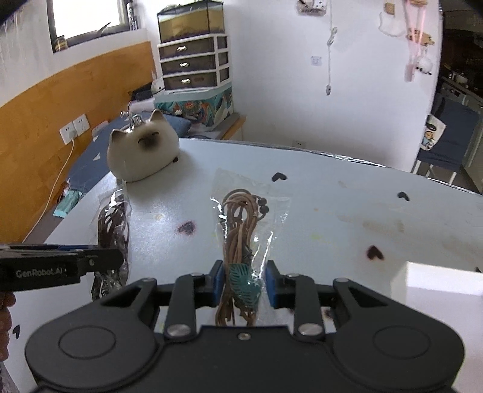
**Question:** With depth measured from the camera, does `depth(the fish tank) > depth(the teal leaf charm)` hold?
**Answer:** yes

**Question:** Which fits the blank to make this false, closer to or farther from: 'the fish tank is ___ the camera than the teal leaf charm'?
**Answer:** closer to

